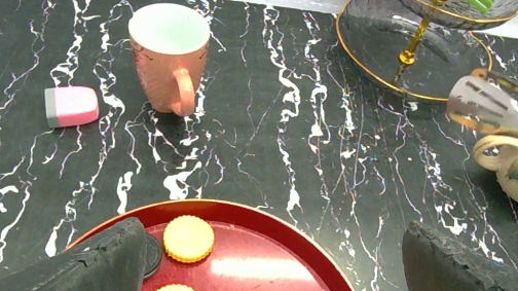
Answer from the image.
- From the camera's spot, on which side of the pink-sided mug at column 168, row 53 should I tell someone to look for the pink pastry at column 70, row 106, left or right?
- left
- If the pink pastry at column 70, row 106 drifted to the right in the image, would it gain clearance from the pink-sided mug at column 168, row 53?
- no
